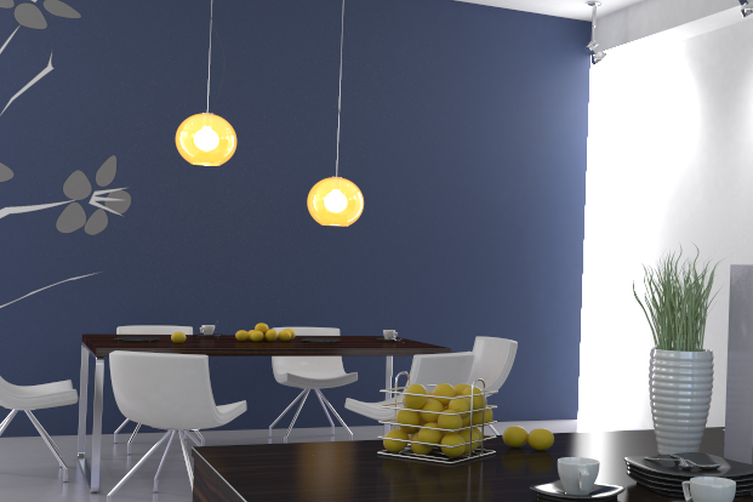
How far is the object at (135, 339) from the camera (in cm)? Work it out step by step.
Edges: (115, 338), (160, 338)
Real size ≈ 26.1 cm
Size in pixels = 160 - 115 = 45 px
Focal length ≈ 1080 px
Distance from the camera = focal length * real size / size in pixels = 1080 * 26.1 / 45 = 626.4 cm
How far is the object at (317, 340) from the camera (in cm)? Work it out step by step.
Edges: (299, 338), (340, 338)
Real size ≈ 25.8 cm
Size in pixels = 340 - 299 = 41 px
Distance from the camera = focal length * real size / size in pixels = 1080 * 25.8 / 41 = 679.6 cm
